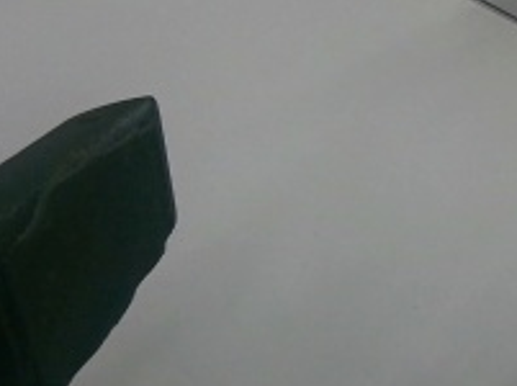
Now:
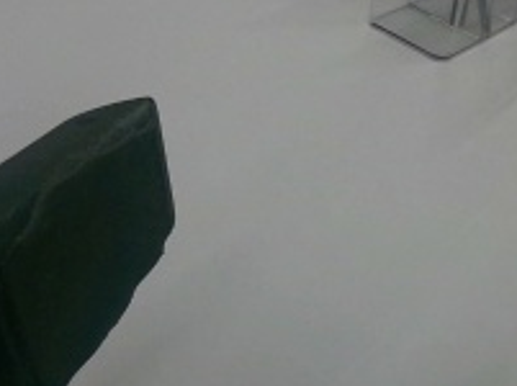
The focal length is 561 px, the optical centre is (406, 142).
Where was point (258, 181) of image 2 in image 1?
[355, 157]
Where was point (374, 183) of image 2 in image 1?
[476, 163]
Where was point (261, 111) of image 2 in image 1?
[354, 84]
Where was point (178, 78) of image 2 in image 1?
[269, 48]
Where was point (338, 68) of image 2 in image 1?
[430, 39]
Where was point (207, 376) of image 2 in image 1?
[315, 363]
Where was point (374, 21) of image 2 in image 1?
out of view
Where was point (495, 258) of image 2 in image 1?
out of view
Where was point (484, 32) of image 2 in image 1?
out of view
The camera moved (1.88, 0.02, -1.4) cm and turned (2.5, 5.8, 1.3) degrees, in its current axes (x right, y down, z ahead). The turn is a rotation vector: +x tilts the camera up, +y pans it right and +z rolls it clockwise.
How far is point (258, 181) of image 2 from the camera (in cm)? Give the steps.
Same point in image 1: (355, 157)
Lens distortion: small
Corrected for the turn = (355, 157) rotated by (-2.5, -5.8, -1.3) degrees = (297, 184)
Parallax in x = 297 - 258 = 39 px
Pixels from centre = 297 - 406 = -109 px
Depth = (focal length × move right - pixels from centre × move ahead) / parallax = (561 × 1.88 - (-109) × (-1.4)) / 39 = (1054.68 - 152.6) / 39 = 902.08 / 39 = 23.1 cm
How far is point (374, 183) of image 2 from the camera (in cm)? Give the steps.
Same point in image 1: (476, 163)
Lens distortion: small
Corrected for the turn = (476, 163) rotated by (-2.5, -5.8, -1.3) degrees = (420, 186)
Parallax in x = 420 - 374 = 46 px
Pixels from centre = 420 - 406 = 14 px
Depth = (focal length × move right - pixels from centre × move ahead) / parallax = (561 × 1.88 - 14 × (-1.4)) / 46 = (1054.68 - (-19.6)) / 46 = 1074.28 / 46 = 23.4 cm
